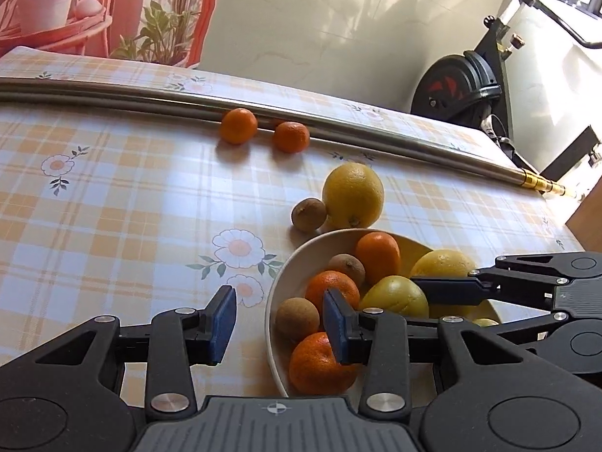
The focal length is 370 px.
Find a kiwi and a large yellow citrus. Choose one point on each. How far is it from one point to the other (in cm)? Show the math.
Kiwi: pixel (310, 214), depth ≈ 29.1 cm
Large yellow citrus: pixel (353, 194), depth ≈ 29.0 cm
Gap across the image ≈ 3.9 cm
Depth gap = 29.1 − 29.0 = 0.1 cm
Total distance = √(gap across the image² + depth gap²) = √(3.9² + 0.1²) = 3.9 cm
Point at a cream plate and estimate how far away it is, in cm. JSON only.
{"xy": [312, 256], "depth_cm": 25.5}
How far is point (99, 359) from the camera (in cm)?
7.0
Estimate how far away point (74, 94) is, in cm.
33.8
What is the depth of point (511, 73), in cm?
122.1
